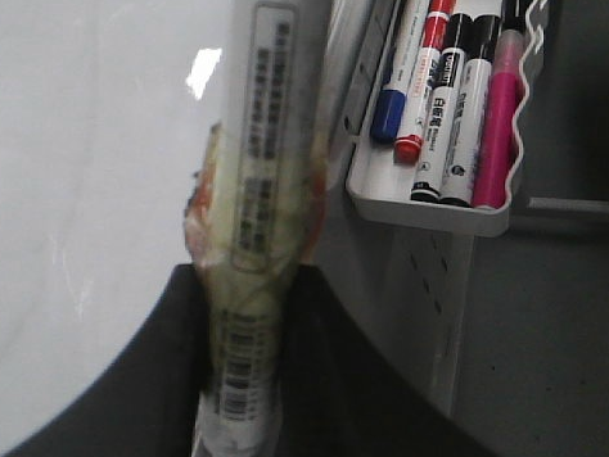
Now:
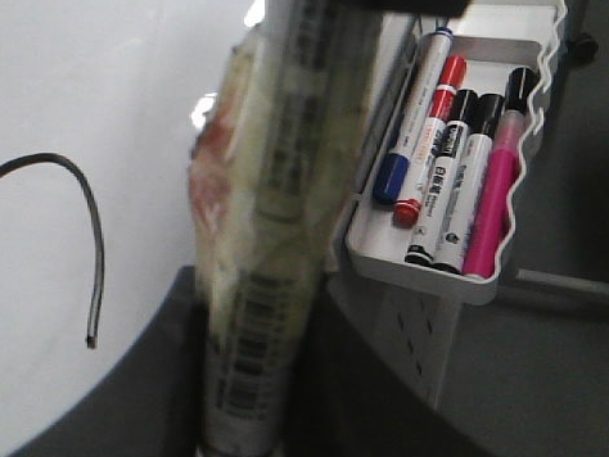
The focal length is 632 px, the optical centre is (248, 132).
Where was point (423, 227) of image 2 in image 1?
[426, 163]
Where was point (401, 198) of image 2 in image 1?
[401, 135]
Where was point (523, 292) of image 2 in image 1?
[535, 219]
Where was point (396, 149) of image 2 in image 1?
[391, 85]
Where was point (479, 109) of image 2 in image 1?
[475, 33]
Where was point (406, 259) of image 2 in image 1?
[412, 198]
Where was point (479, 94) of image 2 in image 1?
[473, 17]
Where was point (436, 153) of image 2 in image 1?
[433, 84]
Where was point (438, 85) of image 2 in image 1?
[429, 12]
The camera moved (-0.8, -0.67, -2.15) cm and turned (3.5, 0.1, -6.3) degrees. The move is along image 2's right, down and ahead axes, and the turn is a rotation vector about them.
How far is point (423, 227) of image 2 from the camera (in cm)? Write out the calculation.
Match in image 1: (426, 163)
Lens distortion: small
Without the rotation = (426, 163) rotated by (-3.5, -0.1, 6.3) degrees = (419, 221)
Parallax in y = 221 - 227 = -6 px, too small to triangulate
Depth by eye: about 37.6 cm
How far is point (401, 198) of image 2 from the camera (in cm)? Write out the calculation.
Match in image 1: (401, 135)
Lens distortion: small
Without the rotation = (401, 135) rotated by (-3.5, -0.1, 6.3) degrees = (397, 190)
Parallax in y = 190 - 198 = -8 px, too small to triangulate
Depth by eye: about 39.1 cm
